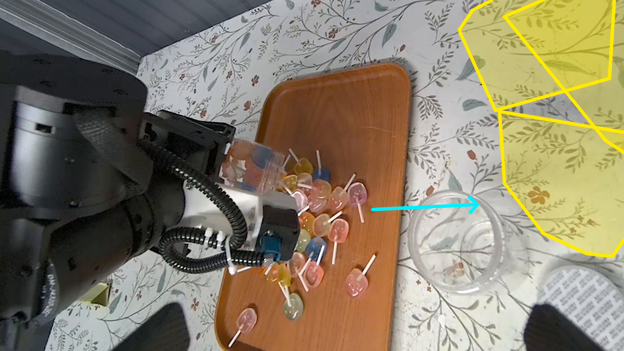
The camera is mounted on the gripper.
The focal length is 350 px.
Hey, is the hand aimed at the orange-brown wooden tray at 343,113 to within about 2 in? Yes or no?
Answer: no
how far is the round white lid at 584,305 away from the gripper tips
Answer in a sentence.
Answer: Measured from the fingertips, the round white lid at 584,305 is 8.4 in away.
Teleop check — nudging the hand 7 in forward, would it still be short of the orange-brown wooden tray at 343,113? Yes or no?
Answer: yes
